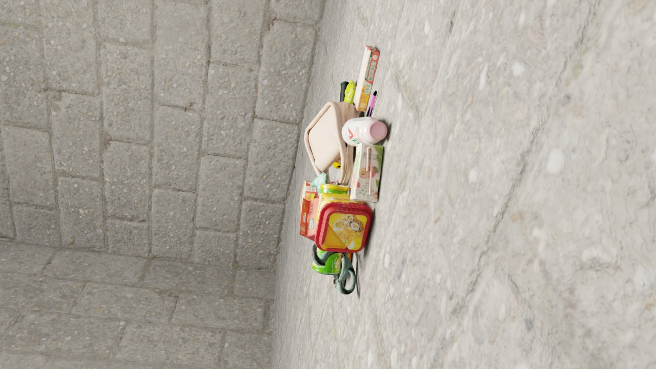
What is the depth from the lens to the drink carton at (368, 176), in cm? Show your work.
Edge pixels: (370, 144), (363, 201)
Real span across the line of sight ≈ 12.2 cm
Span in pixels = √((370 - 363)² + (201 - 144)²) = 57 px
Focal length ≈ 470 px
Depth = focal length × real span / span in pixels = 470 × 12.2 / 57 = 100.6 cm
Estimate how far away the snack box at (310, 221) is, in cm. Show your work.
Edge pixels: (315, 198), (311, 239)
Real span across the line of sight ≈ 11.8 cm
Span in pixels = √((315 - 311)² + (239 - 198)²) = 41 px
Depth = focal length × real span / span in pixels = 470 × 11.8 / 41 = 135.3 cm
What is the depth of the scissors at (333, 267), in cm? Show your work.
Edge pixels: (313, 244), (352, 292)
Real span across the line of sight ≈ 13.9 cm
Span in pixels = √((352 - 313)² + (292 - 244)²) = 62 px
Depth = focal length × real span / span in pixels = 470 × 13.9 / 62 = 105.4 cm
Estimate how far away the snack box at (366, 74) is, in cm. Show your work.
Edge pixels: (373, 46), (358, 111)
Real span across the line of sight ≈ 17.3 cm
Span in pixels = √((373 - 358)² + (111 - 46)²) = 67 px
Depth = focal length × real span / span in pixels = 470 × 17.3 / 67 = 121.4 cm
